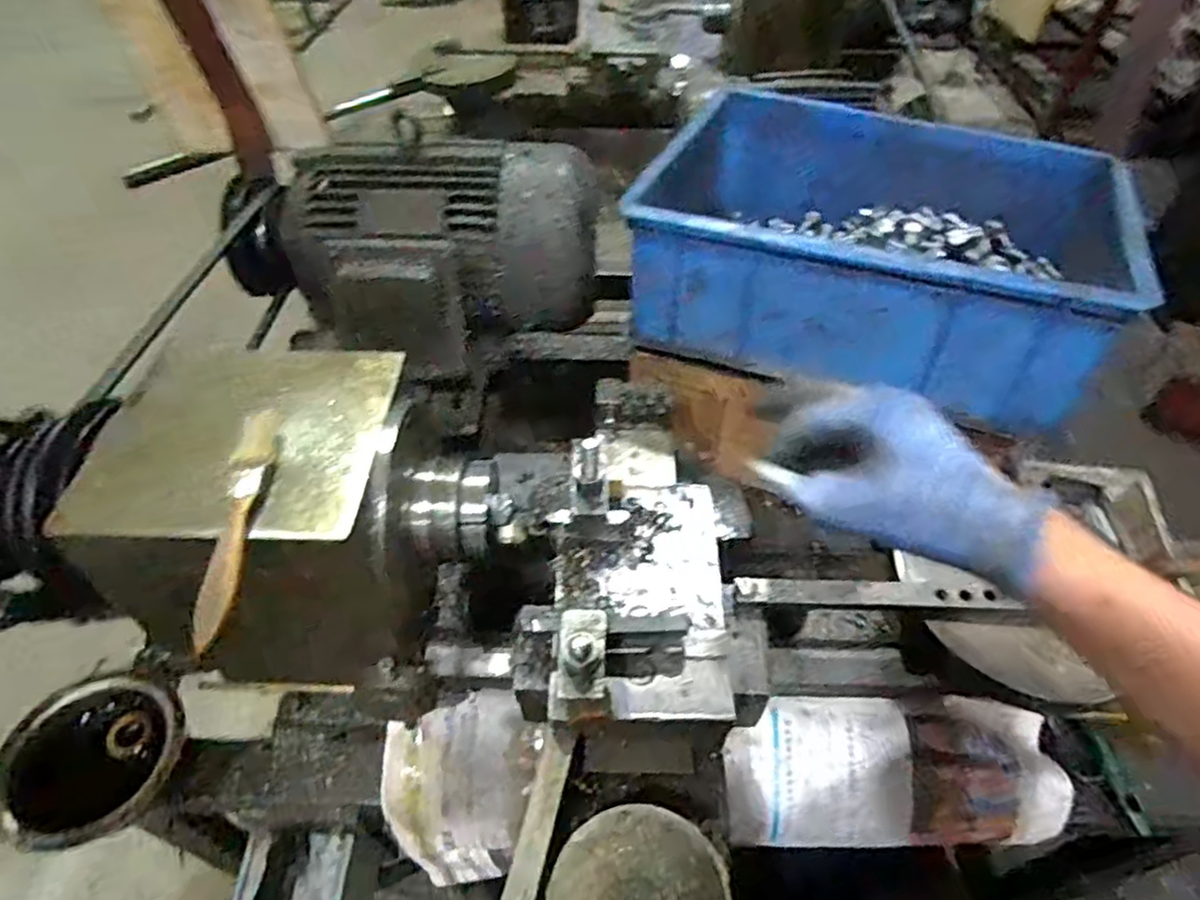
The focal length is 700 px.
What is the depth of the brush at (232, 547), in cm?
38.7
